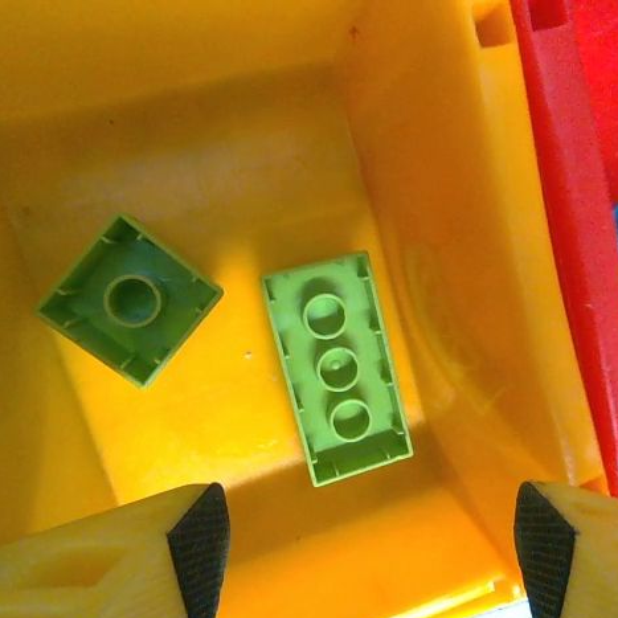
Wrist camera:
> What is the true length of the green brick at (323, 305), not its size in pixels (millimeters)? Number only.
63
